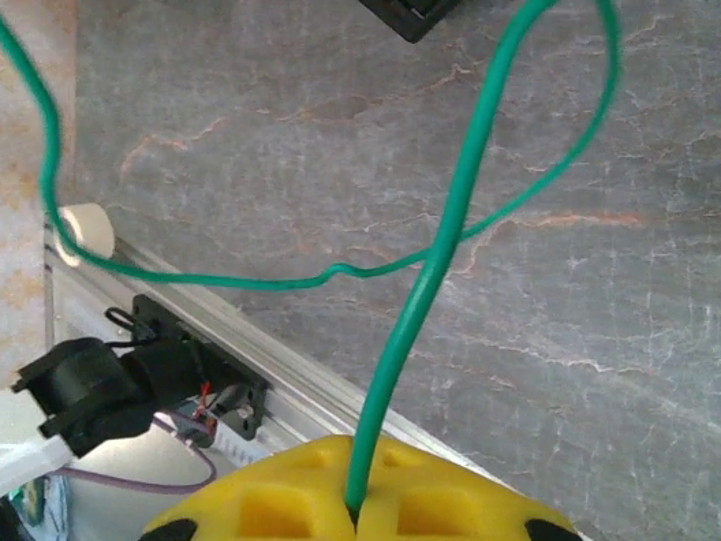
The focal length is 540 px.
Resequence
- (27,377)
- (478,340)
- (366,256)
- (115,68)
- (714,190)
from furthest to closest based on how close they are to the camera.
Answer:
(115,68), (27,377), (366,256), (478,340), (714,190)

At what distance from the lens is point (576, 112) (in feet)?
0.920

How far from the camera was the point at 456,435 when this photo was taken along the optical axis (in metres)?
0.371

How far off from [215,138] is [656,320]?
35.8cm

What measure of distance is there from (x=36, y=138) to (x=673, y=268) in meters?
0.678

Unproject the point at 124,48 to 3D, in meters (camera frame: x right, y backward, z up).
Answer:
(-0.226, -0.505, 0.213)

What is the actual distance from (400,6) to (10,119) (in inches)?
21.04

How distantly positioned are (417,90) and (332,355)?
0.211 meters

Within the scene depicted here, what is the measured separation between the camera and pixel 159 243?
0.537 meters

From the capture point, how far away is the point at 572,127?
28.3 cm

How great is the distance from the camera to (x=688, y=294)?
0.879ft

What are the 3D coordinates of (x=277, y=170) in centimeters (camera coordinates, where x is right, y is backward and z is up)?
(-6.5, -41.8, 7.9)

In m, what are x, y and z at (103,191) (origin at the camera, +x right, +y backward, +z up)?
(-0.283, -0.581, 0.086)

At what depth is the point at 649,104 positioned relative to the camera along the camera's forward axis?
0.260 meters

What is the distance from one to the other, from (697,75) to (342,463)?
259 millimetres

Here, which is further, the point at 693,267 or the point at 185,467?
the point at 185,467

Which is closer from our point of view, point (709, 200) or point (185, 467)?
point (709, 200)

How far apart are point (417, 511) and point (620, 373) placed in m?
0.263

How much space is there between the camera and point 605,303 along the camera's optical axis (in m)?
0.293

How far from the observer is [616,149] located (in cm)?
27.3

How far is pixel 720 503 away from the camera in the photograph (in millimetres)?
280

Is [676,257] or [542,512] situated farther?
[676,257]

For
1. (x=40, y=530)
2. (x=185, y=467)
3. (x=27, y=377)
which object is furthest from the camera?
(x=40, y=530)
